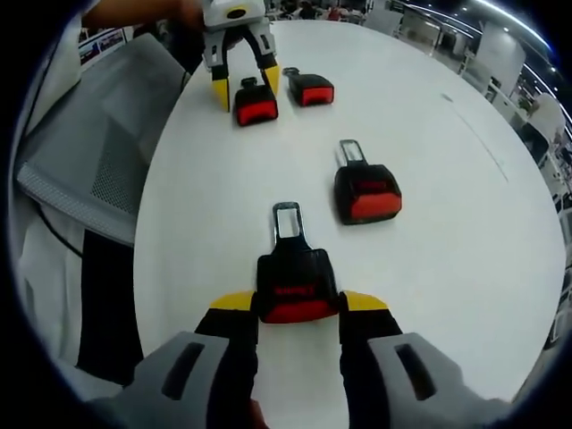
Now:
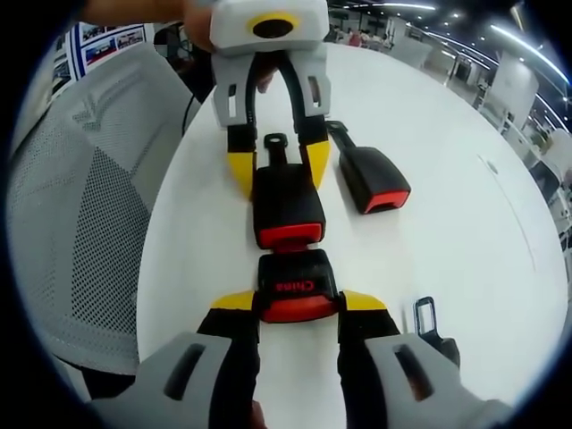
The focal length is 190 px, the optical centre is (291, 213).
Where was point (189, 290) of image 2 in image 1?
[185, 161]
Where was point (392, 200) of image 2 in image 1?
[320, 97]
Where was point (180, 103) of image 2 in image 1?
[177, 74]
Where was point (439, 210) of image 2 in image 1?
[373, 112]
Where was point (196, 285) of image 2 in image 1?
[190, 157]
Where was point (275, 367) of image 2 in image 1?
[237, 191]
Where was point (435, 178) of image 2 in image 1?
[373, 96]
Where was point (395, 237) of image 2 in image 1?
[328, 121]
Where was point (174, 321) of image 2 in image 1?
[172, 181]
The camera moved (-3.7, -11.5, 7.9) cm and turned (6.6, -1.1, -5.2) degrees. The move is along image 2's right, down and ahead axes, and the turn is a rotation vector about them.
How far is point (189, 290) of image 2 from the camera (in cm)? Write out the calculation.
Same point in image 1: (185, 161)
Lens distortion: too large to triangulate
Estimated depth ≈ 13.1 cm
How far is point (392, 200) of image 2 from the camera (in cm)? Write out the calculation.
Same point in image 1: (320, 97)
Lens distortion: too large to triangulate
Estimated depth ≈ 15.9 cm
